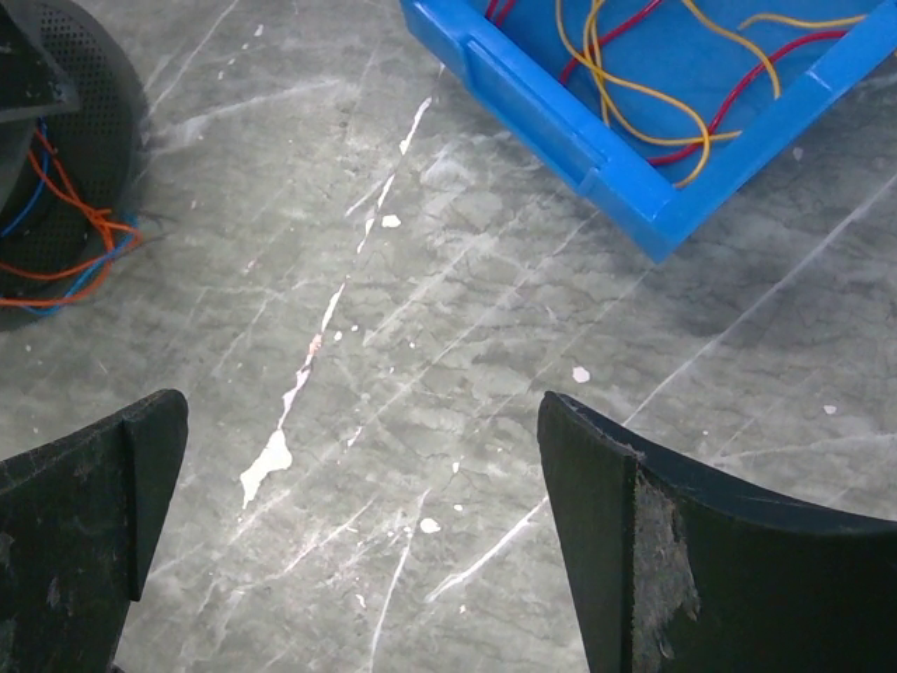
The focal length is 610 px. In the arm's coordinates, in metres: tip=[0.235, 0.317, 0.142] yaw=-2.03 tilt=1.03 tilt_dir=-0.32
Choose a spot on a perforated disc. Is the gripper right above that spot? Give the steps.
Perforated disc: pixel (94, 133)
Spot straight below the gripper: (436, 414)
Offset right in the image: about -0.184 m
Offset up in the image: about 0.151 m
Image right, in the arm's axes = (cos(yaw), sin(yaw)) = (cos(-2.03), sin(-2.03)) = (-0.443, -0.896)
Image up, in the arm's axes = (-sin(yaw), cos(yaw)) = (0.896, -0.443)
Move = offset right * image right + offset up * image up = -0.184 * (-0.443, -0.896) + 0.151 * (0.896, -0.443) = (0.217, 0.098) m
New position = tip + move = (0.235, 0.317) + (0.217, 0.098) = (0.452, 0.415) m
Distance to move = sqrt(0.217^2 + 0.098^2) = 0.238 m
Lined up (within 0.02 m)? 0.238 >= 0.02, so no
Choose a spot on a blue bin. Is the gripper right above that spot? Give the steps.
Blue bin: pixel (506, 59)
Spot straight below the gripper: (436, 414)
Offset right in the image: about 0.037 m
Offset up in the image: about 0.133 m
Image right, in the arm's axes = (cos(yaw), sin(yaw)) = (cos(-2.03), sin(-2.03)) = (-0.443, -0.896)
Image up, in the arm's axes = (-sin(yaw), cos(yaw)) = (0.896, -0.443)
Move = offset right * image right + offset up * image up = 0.037 * (-0.443, -0.896) + 0.133 * (0.896, -0.443) = (0.103, -0.092) m
New position = tip + move = (0.235, 0.317) + (0.103, -0.092) = (0.338, 0.225) m
Distance to move = sqrt(0.103^2 + (-0.092)^2) = 0.138 m
Lined up (within 0.02 m)? 0.138 >= 0.02, so no
